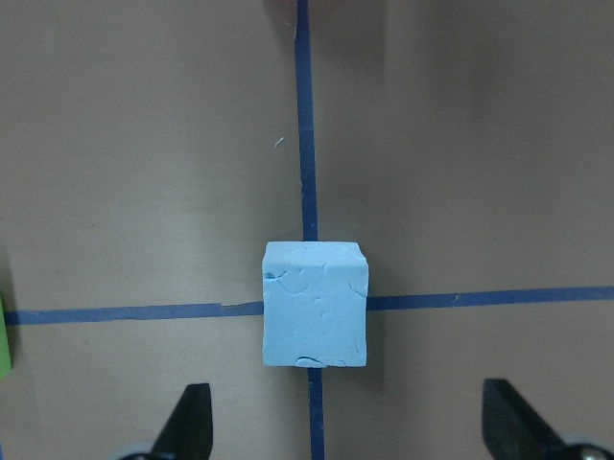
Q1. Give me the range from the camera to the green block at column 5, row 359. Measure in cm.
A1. 30.9

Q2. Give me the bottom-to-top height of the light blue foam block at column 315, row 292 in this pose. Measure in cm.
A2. 6.1

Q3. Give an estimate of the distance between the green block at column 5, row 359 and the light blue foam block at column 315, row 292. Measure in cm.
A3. 23.1

